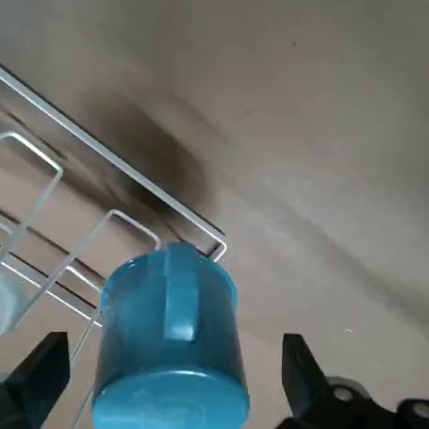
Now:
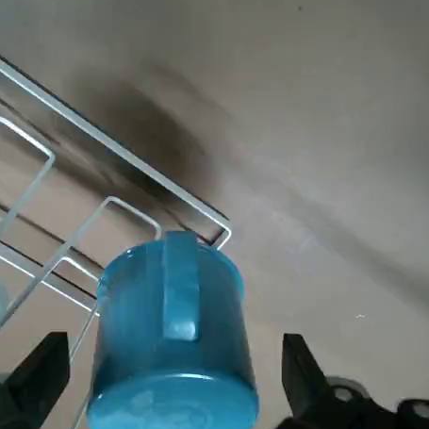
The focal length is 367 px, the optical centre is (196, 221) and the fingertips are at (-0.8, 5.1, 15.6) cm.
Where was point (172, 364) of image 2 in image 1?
[171, 362]
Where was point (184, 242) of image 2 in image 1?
[184, 253]
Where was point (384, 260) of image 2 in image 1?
[375, 276]
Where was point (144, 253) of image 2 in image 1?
[146, 262]
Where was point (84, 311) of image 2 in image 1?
[84, 319]
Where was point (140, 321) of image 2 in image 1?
[142, 324]
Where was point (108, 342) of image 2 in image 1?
[112, 342]
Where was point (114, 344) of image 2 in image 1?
[118, 344]
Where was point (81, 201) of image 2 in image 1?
[86, 214]
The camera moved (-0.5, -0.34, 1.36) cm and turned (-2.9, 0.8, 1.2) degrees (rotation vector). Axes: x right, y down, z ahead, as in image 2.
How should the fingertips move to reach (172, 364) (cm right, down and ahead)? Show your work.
Match in image 1: (171, 362)
Lens distortion: small
With the camera's turn undone = (171, 362) rotated by (2.9, -0.8, -1.2) degrees = (169, 342)
Shift in y = 342 - 364 = -22 px
Pixels from centre = 342 - 221 = 121 px
Depth = (focal length * move down - pixels from centre * move ahead) / shift = (367 * (-0.34) - 121 * 1.36) / (-22) = (-124.78 - 164.56) / (-22) = -289.34 / (-22) = 13.2 cm
Right of the camera = (x - centre x) * depth / focal length = (172 - 196) * 13.2 / 367 = -0.9 cm
Down from the camera = (y - centre y) * depth / focal length = (364 - 221) * 13.2 / 367 = 5.1 cm
Offset = (right, down, depth) - fingertips = (-0.9, 5.1, 13.2) - (-0.8, 5.1, 15.6) = (-0.1, 0.0, -2.4) cm
Would the fingertips close on that exact spot? yes
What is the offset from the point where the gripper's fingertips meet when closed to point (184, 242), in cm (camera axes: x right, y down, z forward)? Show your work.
Match in image 1: (184, 253)
Lens distortion: small
With the camera's turn undone = (184, 253) rotated by (2.9, -0.8, -1.2) degrees = (179, 235)
Shift in y = 235 - 242 = -7 px, too small to triangulate
Estimated depth: about 14.8 cm
Right of the camera = (x - centre x) * depth / focal length = (184 - 196) * 14.8 / 367 = -0.5 cm
Down from the camera = (y - centre y) * depth / focal length = (242 - 221) * 14.8 / 367 = 0.8 cm
Offset = (right, down, depth) - fingertips = (-0.5, 0.8, 14.8) - (-0.8, 5.1, 15.6) = (0.3, -4.3, -0.8) cm
Would the fingertips close on that exact spot? no
